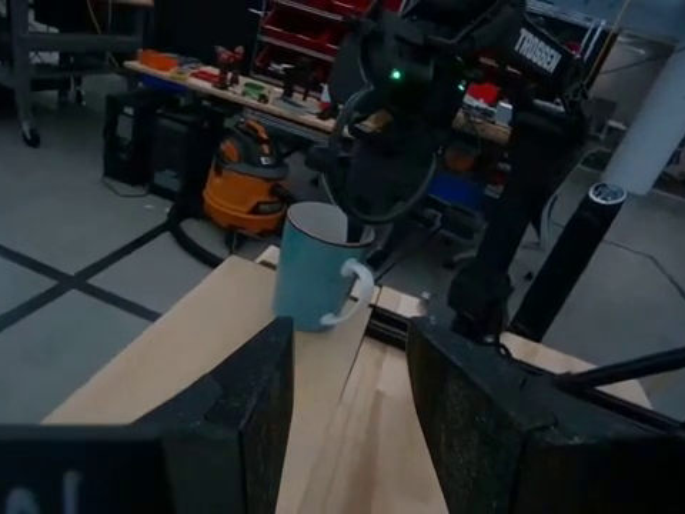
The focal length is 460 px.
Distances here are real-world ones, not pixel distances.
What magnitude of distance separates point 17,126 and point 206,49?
1.57 m

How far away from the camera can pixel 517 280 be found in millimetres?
3029

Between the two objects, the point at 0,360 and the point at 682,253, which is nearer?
the point at 0,360

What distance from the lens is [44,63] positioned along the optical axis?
3.23 meters

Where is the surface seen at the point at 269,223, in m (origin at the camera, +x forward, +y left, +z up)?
(2.664, 0.428, 0.194)

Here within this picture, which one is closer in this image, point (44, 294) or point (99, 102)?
point (44, 294)

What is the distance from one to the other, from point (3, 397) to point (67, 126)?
2701 millimetres

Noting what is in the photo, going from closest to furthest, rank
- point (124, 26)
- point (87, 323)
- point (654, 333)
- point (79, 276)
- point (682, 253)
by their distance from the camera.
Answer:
point (87, 323) < point (79, 276) < point (654, 333) < point (124, 26) < point (682, 253)

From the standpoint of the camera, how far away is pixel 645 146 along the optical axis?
4926mm

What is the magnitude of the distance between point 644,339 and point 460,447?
3.44m

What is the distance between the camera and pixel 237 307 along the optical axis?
0.51 metres

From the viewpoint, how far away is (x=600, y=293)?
3.38m

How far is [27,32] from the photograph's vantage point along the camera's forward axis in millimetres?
2837

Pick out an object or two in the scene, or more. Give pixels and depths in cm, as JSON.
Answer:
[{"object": "pale blue mug", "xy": [317, 267], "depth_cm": 45.1}]

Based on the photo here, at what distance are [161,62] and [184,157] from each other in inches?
28.13

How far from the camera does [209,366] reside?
1.365 ft

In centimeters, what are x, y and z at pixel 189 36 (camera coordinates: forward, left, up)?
(373.8, 126.6, 181.6)

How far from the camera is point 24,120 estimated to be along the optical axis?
2950 mm
